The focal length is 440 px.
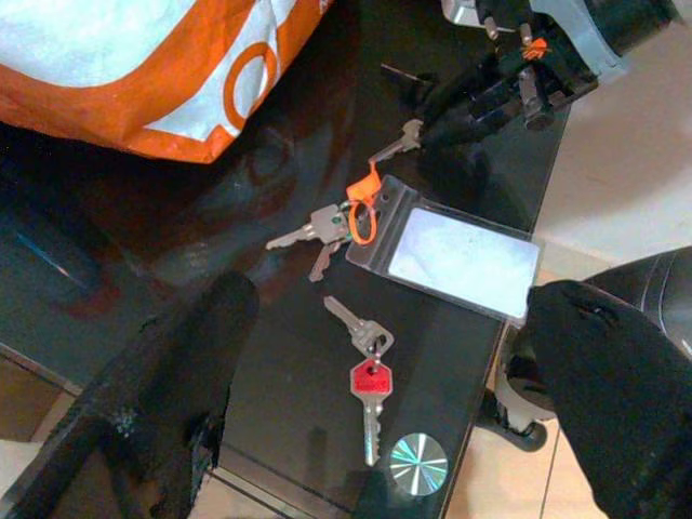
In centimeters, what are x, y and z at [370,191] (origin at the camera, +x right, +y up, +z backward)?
(1.4, 4.4, -28.8)

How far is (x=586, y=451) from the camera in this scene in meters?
0.08

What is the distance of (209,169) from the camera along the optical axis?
31.5 centimetres

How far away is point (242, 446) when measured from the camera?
232mm

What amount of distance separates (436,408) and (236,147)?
0.740 feet

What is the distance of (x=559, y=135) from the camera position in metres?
0.32

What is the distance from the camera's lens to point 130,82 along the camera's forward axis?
0.24 meters

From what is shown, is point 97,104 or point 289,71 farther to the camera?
point 289,71

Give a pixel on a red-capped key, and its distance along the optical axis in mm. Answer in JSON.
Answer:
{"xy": [370, 381], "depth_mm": 235}

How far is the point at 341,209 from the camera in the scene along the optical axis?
286 mm

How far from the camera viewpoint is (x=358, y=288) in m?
0.27

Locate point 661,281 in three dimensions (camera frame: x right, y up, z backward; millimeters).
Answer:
(236, -17, -331)

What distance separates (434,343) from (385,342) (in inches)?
1.12

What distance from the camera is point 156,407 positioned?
6.1 cm

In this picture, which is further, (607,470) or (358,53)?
(358,53)

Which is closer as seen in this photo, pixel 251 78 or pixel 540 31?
pixel 540 31

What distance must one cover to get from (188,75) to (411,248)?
16.7 centimetres

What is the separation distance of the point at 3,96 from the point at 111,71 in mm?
79
